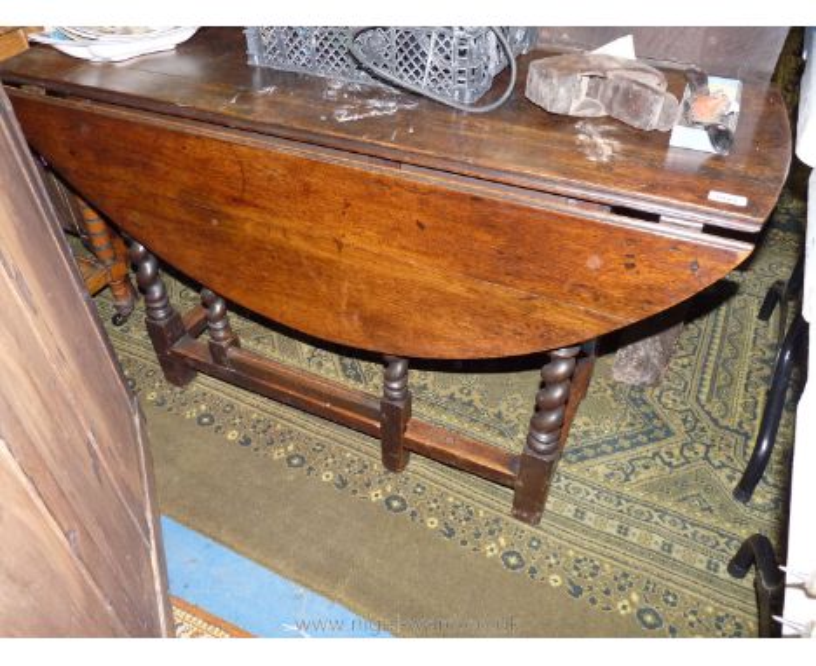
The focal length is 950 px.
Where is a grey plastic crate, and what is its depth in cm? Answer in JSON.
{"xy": [393, 54], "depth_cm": 160.0}
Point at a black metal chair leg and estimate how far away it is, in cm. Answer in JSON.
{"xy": [771, 410], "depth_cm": 183.3}
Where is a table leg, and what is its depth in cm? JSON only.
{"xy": [550, 429], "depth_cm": 176.1}
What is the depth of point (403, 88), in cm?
162.0
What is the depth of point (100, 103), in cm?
171.8
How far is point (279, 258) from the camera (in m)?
1.697
